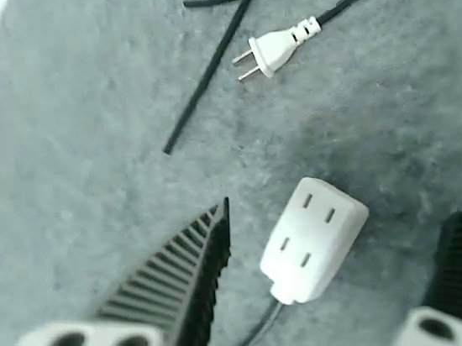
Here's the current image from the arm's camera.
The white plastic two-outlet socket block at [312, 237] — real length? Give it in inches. 2.2
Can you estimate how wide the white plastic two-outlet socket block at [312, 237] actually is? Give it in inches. 1.3
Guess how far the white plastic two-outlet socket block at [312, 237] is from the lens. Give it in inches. 6.5
